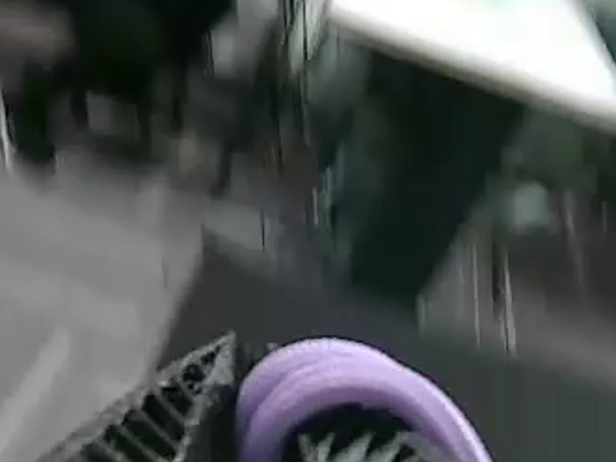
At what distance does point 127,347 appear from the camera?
1728 millimetres

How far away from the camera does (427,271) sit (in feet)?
6.184

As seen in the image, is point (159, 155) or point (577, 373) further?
point (159, 155)

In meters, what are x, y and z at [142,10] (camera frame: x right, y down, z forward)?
(-0.405, -0.539, 2.052)

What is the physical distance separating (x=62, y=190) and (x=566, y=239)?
5.024ft

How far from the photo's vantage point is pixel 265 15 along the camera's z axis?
7.573 ft

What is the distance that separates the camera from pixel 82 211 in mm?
2024

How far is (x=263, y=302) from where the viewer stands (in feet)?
2.227

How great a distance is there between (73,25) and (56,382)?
90.3 centimetres

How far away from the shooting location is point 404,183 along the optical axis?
171.8cm

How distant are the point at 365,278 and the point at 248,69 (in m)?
0.821

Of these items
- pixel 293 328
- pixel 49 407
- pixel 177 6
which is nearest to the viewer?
pixel 293 328

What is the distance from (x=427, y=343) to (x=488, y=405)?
0.071m

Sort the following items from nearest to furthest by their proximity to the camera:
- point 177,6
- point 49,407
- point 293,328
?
1. point 293,328
2. point 49,407
3. point 177,6

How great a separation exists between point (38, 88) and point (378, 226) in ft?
3.261

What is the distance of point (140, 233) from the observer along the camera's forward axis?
2.033m

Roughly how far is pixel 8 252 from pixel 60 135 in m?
0.524

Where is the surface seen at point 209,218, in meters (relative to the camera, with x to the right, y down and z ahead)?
(-0.255, -0.031, 2.178)

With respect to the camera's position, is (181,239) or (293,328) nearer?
(293,328)

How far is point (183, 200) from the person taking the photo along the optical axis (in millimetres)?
2206

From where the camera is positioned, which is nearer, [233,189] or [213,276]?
[213,276]

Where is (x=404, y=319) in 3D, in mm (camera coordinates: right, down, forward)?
(83, 76, 725)

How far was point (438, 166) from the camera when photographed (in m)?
1.686
